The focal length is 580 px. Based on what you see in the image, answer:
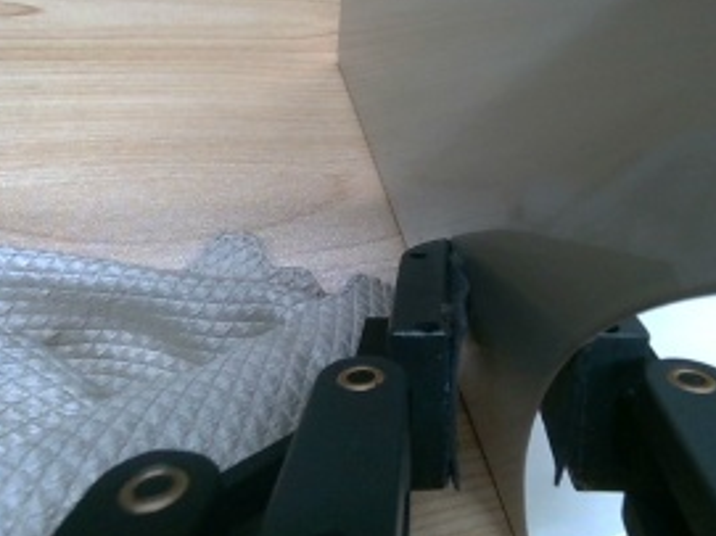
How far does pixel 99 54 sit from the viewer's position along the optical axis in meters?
0.16

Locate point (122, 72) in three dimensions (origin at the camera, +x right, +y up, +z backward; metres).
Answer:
(-0.059, 0.050, -0.154)

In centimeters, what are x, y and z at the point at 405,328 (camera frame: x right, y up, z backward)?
(0.6, -0.8, -7.5)

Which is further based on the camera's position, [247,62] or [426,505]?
[247,62]

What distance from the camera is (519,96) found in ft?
0.22

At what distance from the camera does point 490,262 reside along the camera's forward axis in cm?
8.4

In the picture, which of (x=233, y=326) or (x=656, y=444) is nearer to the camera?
(x=656, y=444)

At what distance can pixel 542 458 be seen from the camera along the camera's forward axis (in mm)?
109

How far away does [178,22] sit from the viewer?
0.16m

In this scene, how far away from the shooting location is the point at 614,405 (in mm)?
73

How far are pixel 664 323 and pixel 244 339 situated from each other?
3.67 inches

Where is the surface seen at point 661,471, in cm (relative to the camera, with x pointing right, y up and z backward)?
(3.4, -2.3, -6.0)

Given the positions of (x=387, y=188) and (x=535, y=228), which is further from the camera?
(x=387, y=188)

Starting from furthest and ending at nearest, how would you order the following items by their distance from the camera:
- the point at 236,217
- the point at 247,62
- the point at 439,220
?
the point at 247,62, the point at 236,217, the point at 439,220

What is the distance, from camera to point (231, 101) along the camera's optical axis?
15.3 cm

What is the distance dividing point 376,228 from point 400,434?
0.275 ft

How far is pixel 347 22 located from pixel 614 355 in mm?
105

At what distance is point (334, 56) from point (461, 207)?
3.63 inches

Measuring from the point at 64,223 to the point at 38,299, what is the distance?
0.03 m

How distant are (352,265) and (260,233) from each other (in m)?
0.02

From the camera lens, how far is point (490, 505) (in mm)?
113

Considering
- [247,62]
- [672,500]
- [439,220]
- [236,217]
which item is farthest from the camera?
[247,62]

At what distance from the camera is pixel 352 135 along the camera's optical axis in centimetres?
15.2
